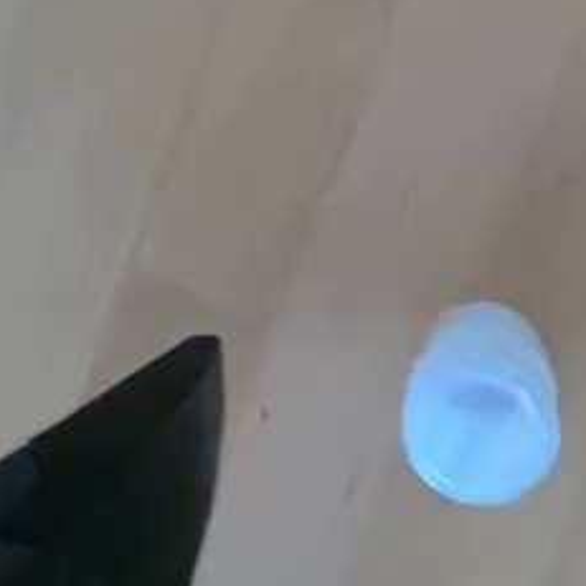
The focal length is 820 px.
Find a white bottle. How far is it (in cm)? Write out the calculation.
Pixel: (483, 402)
Edges: (402, 404), (556, 404)
Apparent span = 556 - 402 = 154 px
Actual span ≈ 3.1 cm
Distance = focal length · actual span / apparent span = 820 · 3.1 / 154 = 16.5 cm
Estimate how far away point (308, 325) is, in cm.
22.9
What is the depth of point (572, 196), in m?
0.214
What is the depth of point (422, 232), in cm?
22.2
